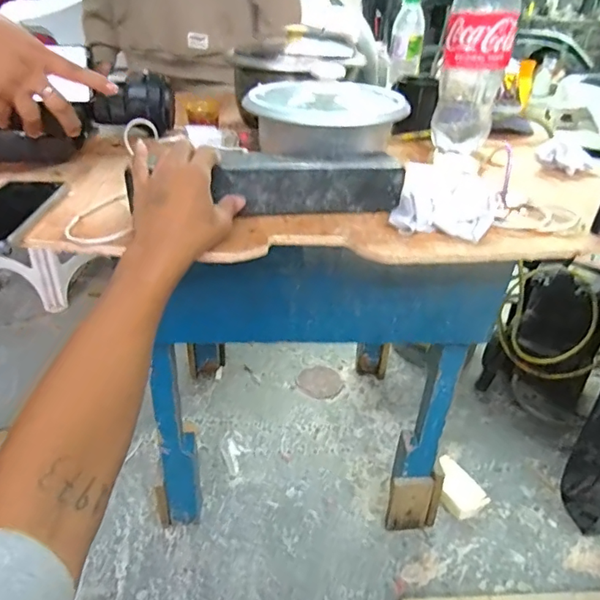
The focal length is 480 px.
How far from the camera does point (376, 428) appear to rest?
4.195ft

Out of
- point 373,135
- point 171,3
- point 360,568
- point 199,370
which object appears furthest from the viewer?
point 199,370

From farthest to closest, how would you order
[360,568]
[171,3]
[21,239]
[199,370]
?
1. [199,370]
2. [171,3]
3. [360,568]
4. [21,239]

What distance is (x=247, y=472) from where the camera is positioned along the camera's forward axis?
1142 mm

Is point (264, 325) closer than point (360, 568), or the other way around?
point (264, 325)

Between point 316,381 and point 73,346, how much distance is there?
3.554 ft

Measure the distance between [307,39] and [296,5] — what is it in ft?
1.298

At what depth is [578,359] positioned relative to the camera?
51.05 inches

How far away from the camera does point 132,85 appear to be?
2.445 feet

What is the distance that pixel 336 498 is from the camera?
1.082m

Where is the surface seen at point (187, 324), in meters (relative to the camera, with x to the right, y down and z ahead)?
(-0.159, 0.034, 0.672)

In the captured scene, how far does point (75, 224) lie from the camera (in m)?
0.522

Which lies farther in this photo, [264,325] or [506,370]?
[506,370]

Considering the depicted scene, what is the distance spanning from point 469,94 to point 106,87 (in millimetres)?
520

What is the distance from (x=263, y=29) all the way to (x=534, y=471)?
1243 millimetres

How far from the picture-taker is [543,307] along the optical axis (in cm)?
128.3

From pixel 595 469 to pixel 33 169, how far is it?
107.9cm

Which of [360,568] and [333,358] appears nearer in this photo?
[360,568]

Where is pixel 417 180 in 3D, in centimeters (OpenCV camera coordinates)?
(14.6, -14.8, 60.5)

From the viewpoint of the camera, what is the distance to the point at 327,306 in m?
0.723

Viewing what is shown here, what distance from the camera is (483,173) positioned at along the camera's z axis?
0.790 metres

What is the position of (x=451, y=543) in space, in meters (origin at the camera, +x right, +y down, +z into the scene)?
(0.315, 0.508, 1.020)

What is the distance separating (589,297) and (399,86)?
2.457ft
